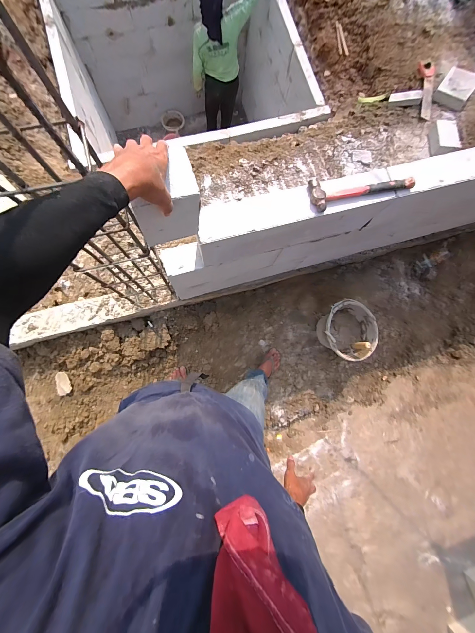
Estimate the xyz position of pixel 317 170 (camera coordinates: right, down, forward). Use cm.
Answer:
(41.4, -75.8, 129.0)

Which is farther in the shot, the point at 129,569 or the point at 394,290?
the point at 394,290

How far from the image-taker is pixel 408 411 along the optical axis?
1.404 meters

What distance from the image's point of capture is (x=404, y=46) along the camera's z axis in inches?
54.88

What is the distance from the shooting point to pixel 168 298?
1.156 meters

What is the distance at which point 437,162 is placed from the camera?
705 mm

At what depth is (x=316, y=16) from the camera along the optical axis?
5.129 feet

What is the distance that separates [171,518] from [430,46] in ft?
7.603

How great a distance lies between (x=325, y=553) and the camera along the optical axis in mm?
1233

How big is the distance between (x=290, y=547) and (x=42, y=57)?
100.87 inches

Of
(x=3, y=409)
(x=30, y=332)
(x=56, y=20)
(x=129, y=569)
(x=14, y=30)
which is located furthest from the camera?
(x=56, y=20)

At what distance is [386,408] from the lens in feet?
4.610

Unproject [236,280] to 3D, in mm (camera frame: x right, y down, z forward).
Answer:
(-7, -164, 1131)

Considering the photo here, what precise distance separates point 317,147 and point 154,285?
1094mm

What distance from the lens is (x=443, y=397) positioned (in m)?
1.419

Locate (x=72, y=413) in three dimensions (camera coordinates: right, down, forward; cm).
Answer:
(-82.7, 48.4, 124.5)

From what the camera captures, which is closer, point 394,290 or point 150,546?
point 150,546

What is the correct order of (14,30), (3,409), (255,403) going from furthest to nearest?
(255,403), (14,30), (3,409)

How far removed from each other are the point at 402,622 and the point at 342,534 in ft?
1.230

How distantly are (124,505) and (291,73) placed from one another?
250.9cm

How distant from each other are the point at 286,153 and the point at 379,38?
3.067ft

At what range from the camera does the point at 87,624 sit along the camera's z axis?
120 millimetres

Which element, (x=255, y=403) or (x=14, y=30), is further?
(x=255, y=403)
